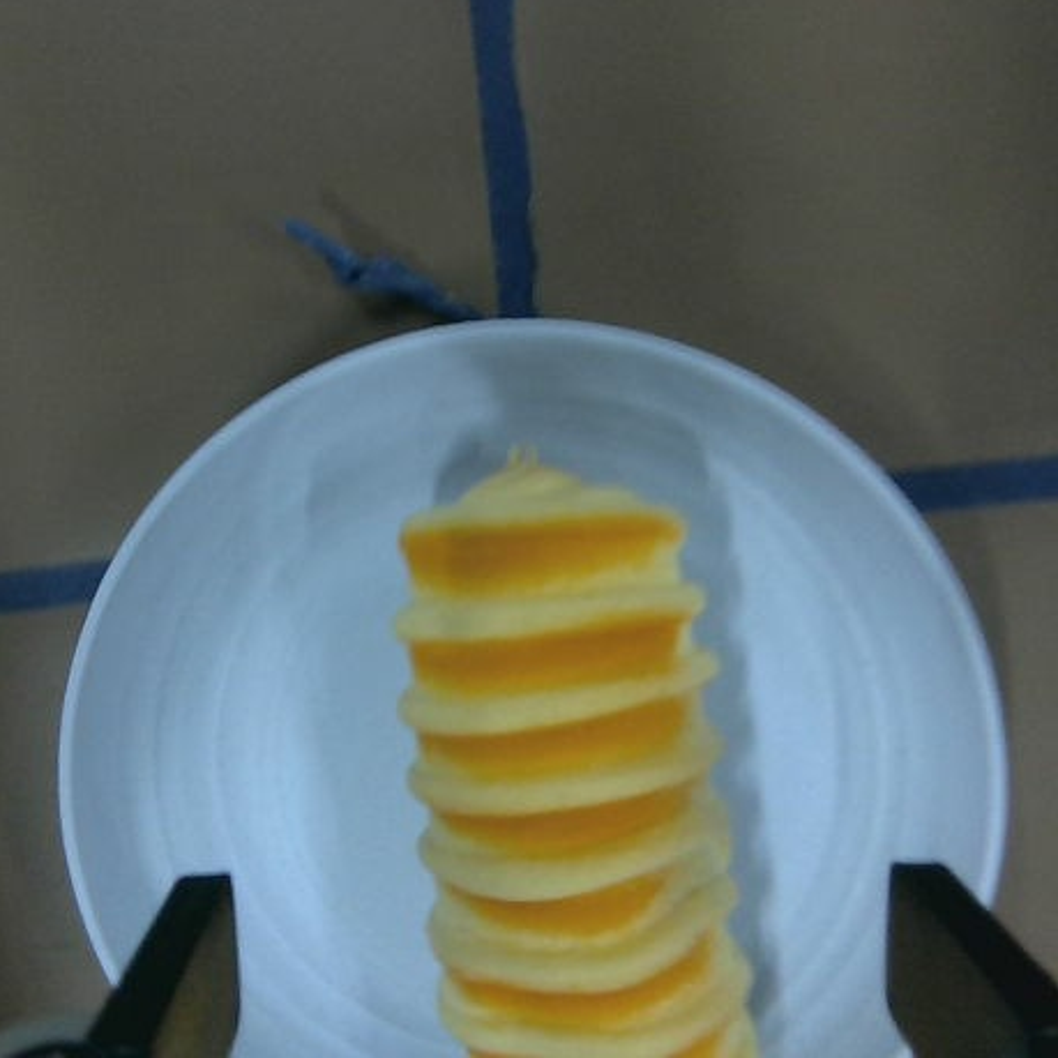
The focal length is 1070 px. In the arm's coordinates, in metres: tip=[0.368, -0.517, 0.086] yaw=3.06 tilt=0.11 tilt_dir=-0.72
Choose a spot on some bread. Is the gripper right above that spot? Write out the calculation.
Bread: pixel (554, 736)
Going straight down, the gripper lands at: (557, 803)
Offset right in the picture ≈ 0.000 m
Offset up in the picture ≈ 0.012 m
Picture right, in the arm's axes = (cos(yaw), sin(yaw)) = (cos(3.06), sin(3.06)) = (-0.997, 0.082)
Picture up, in the arm's axes = (-sin(yaw), cos(yaw)) = (-0.082, -0.997)
Move = offset right * picture right + offset up * picture up = 0.000 * (-0.997, 0.082) + 0.012 * (-0.082, -0.997) = (-0.001, -0.012) m
Goal = tip + move = (0.368, -0.517) + (-0.001, -0.012) = (0.367, -0.529) m
Length of the move = sqrt((-0.001)^2 + (-0.012)^2) = 0.012 m
Lined up (within 0.02 m)? 0.012 < 0.02, so yes
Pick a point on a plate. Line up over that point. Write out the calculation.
Plate: pixel (238, 690)
Going straight down, the gripper lands at: (557, 803)
Offset right in the picture ≈ -0.074 m
Offset up in the picture ≈ 0.012 m
Picture right, in the arm's axes = (cos(yaw), sin(yaw)) = (cos(3.06), sin(3.06)) = (-0.997, 0.082)
Picture up, in the arm's axes = (-sin(yaw), cos(yaw)) = (-0.082, -0.997)
Move = offset right * picture right + offset up * picture up = -0.074 * (-0.997, 0.082) + 0.012 * (-0.082, -0.997) = (0.073, -0.018) m
Goal = tip + move = (0.368, -0.517) + (0.073, -0.018) = (0.441, -0.535) m
Length of the move = sqrt(0.073^2 + (-0.018)^2) = 0.075 m
Lined up before moving (within 0.02 m)? 0.075 >= 0.02, so no
